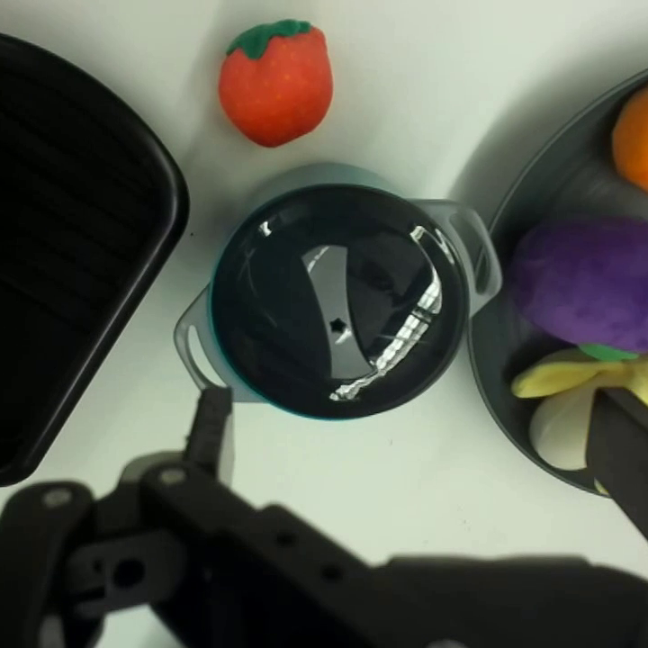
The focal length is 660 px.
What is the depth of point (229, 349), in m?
0.303
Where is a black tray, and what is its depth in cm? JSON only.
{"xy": [61, 359], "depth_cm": 40.0}
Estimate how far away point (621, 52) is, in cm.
32.9
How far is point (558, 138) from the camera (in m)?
0.312
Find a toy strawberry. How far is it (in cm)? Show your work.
Position in the image: (277, 86)
Edges: (217, 95), (332, 73)
Apparent size = sqrt((332 - 217)**2 + (95 - 73)**2) = 117 px
True size ~ 5.4 cm
Distance = focal length * true size / apparent size = 660 * 5.4 / 117 = 30.5 cm
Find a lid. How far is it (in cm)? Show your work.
Position in the image: (287, 307)
Edges: (212, 326), (458, 277)
Apparent size = sqrt((458 - 212)**2 + (326 - 277)**2) = 251 px
True size ~ 11.1 cm
Distance = focal length * true size / apparent size = 660 * 11.1 / 251 = 29.2 cm
